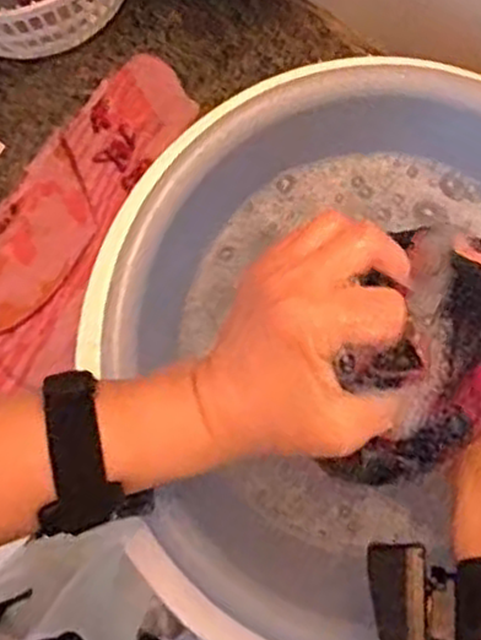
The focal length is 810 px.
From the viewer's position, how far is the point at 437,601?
0.41 metres

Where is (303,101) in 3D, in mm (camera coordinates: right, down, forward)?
(42, -144, 515)

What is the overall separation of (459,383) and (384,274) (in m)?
0.06

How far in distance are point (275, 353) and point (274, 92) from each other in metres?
0.23

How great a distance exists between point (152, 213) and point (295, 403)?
0.666 ft

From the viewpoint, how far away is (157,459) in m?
0.36

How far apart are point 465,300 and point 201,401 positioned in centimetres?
12.7

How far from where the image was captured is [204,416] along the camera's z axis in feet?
1.19

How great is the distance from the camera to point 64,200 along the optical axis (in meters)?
0.67

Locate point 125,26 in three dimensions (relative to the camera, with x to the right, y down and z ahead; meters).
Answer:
(-0.105, -0.265, 0.700)

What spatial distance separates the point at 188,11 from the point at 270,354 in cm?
46.6

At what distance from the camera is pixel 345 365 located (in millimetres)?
345

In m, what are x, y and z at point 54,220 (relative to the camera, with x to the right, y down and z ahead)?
(-0.153, -0.084, 0.670)

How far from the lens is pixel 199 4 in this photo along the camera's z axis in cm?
70.4

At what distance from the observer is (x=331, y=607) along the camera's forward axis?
582 millimetres

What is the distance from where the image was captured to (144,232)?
0.51 m

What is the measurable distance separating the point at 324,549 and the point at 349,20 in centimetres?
45.0

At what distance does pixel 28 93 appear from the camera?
69.9 centimetres
